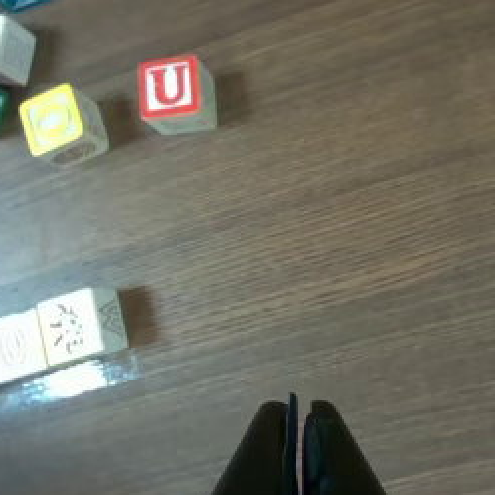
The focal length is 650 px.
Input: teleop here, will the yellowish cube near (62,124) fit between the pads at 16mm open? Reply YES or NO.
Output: NO
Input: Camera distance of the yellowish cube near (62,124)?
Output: 12.7in
